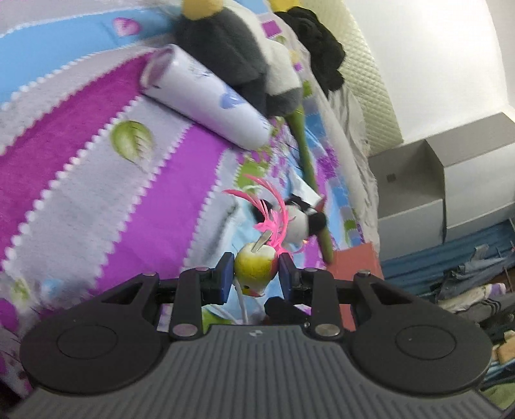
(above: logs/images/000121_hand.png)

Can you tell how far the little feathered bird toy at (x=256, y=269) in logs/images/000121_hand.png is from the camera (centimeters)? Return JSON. {"estimate_cm": 14.0}
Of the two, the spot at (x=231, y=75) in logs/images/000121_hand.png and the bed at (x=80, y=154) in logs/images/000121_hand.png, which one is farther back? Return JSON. {"estimate": "spot at (x=231, y=75) in logs/images/000121_hand.png"}
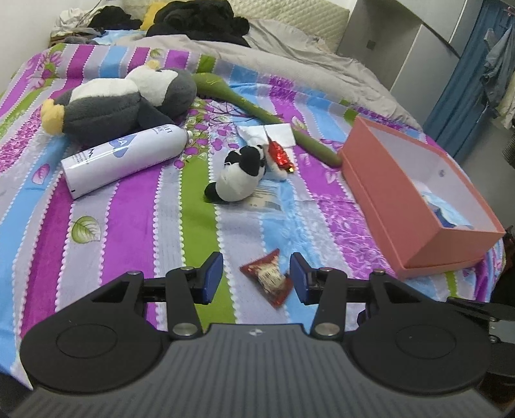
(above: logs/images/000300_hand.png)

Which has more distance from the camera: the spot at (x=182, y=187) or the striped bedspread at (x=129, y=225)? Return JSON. {"estimate": "spot at (x=182, y=187)"}
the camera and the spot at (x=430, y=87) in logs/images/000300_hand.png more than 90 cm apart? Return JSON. {"estimate": true}
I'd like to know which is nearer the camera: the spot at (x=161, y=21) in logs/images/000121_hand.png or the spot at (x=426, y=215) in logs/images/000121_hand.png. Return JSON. {"estimate": "spot at (x=161, y=21) in logs/images/000121_hand.png"}
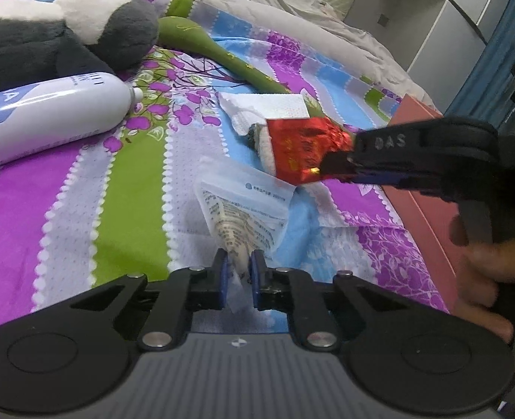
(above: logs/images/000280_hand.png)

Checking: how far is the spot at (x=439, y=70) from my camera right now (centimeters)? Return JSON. {"estimate_cm": 163.2}
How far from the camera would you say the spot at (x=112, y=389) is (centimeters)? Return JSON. {"estimate_cm": 4.1}
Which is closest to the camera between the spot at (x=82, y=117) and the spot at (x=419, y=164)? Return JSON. {"estimate": "spot at (x=419, y=164)"}
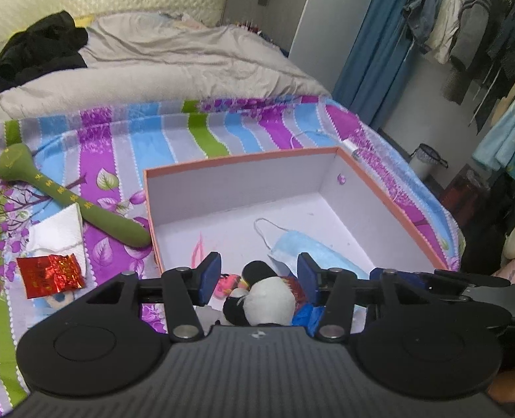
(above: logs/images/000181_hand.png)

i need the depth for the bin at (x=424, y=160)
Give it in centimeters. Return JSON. {"estimate_cm": 162.7}
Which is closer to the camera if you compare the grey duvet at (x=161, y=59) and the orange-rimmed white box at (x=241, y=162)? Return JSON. {"estimate": "orange-rimmed white box"}
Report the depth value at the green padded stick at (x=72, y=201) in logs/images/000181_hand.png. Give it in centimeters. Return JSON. {"estimate_cm": 32.3}
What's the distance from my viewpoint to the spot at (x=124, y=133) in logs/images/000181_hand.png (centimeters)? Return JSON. {"estimate_cm": 46.6}
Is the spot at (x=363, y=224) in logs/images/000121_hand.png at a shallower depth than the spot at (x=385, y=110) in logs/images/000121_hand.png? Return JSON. {"estimate": true}
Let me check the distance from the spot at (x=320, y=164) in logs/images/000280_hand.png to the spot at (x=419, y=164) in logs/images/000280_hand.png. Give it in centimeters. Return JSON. {"estimate_cm": 10.5}
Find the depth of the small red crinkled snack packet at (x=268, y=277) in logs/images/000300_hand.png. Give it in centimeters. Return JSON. {"estimate_cm": 25.1}
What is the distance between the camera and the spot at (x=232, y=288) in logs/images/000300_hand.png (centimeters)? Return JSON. {"estimate_cm": 25.2}
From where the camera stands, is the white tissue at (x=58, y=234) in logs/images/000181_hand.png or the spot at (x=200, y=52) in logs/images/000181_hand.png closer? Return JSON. {"estimate": "white tissue at (x=58, y=234) in logs/images/000181_hand.png"}
